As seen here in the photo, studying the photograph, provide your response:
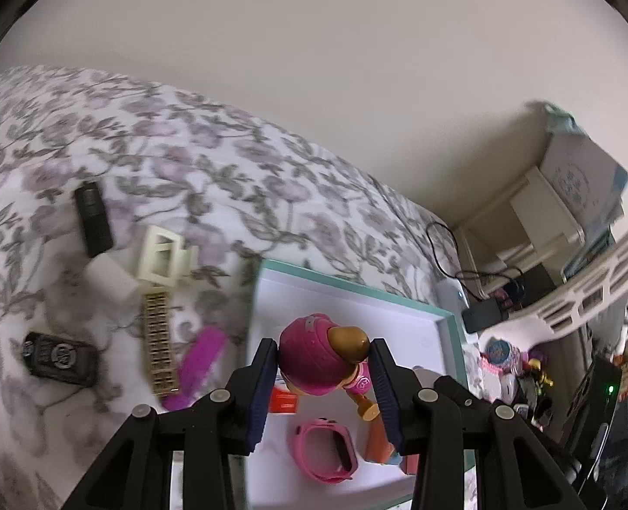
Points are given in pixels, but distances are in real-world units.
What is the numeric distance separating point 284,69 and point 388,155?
261mm

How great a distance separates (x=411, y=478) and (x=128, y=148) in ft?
1.672

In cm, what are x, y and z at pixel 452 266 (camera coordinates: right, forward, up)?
(28.5, 49.7, -1.9)

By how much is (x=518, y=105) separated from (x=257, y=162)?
530 mm

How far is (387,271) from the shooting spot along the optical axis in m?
0.368

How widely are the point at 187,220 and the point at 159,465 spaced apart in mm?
239

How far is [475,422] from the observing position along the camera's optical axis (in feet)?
0.191

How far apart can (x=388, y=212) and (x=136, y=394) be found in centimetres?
45.0

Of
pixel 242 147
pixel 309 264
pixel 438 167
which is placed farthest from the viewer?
pixel 438 167

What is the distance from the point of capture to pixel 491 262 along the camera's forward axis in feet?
2.216

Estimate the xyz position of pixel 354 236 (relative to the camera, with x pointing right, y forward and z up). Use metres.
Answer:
(0.056, 0.367, 0.026)

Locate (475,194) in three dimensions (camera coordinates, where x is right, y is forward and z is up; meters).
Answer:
(0.394, 0.559, 0.156)

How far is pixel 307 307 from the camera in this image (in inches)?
10.39

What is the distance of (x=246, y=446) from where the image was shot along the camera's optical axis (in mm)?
59

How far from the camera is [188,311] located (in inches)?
8.06

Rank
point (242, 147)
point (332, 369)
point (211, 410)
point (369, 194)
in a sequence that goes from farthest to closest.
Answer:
point (369, 194), point (242, 147), point (332, 369), point (211, 410)

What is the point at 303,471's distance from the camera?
16.8 cm

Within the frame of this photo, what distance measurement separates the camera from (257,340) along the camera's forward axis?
0.716 feet

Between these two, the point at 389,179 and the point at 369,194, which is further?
the point at 389,179

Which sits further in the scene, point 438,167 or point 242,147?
point 438,167

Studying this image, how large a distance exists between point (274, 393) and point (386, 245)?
11.39 inches

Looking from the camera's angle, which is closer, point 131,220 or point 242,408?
point 242,408

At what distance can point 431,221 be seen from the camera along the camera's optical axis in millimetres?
550
